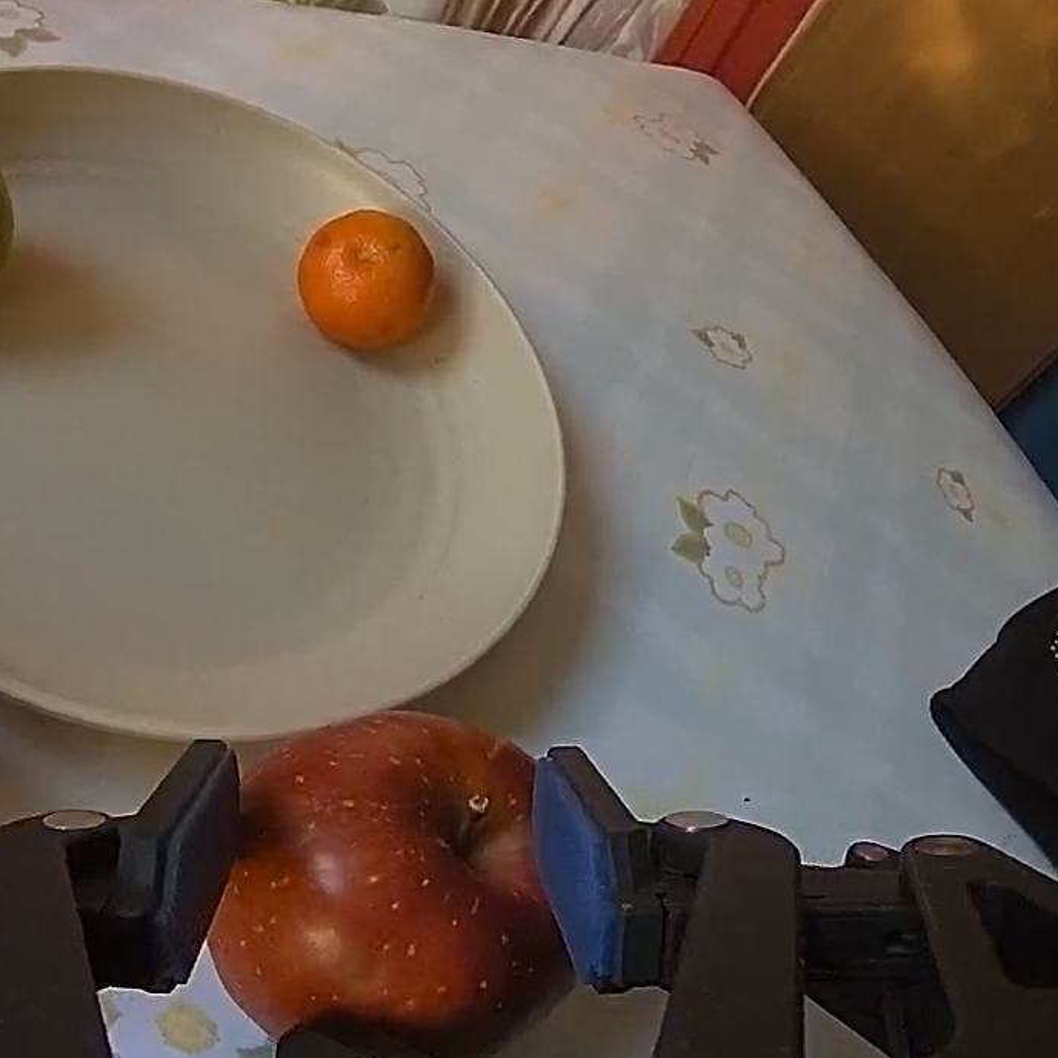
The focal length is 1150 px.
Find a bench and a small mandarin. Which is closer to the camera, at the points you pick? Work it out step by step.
Bench: at (788, 257), depth ≈ 46.7 cm
Small mandarin: at (365, 277), depth ≈ 28.4 cm
Compare the depths: 28.4 < 46.7
Closer: small mandarin
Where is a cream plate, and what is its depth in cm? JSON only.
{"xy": [157, 565], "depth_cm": 23.9}
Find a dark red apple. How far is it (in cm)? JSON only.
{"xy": [388, 888], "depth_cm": 14.6}
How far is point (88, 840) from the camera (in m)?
0.103
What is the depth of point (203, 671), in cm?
22.7
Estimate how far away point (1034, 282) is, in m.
0.732
